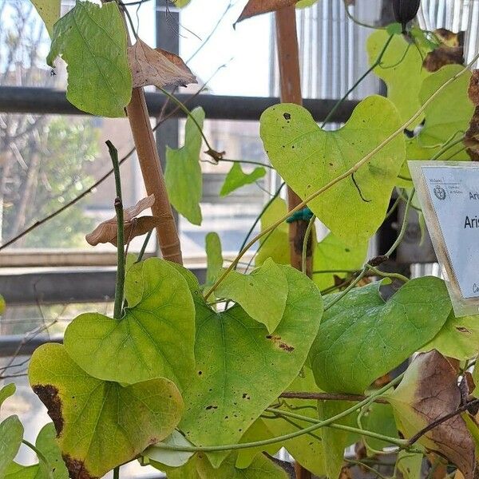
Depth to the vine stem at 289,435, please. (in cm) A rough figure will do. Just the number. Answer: 54
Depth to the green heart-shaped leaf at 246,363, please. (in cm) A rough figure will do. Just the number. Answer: 52
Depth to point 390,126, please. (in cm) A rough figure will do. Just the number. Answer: 58
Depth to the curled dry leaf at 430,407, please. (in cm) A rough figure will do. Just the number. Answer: 54
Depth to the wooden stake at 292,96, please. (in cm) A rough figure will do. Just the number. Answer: 71
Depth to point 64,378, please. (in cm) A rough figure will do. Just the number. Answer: 51
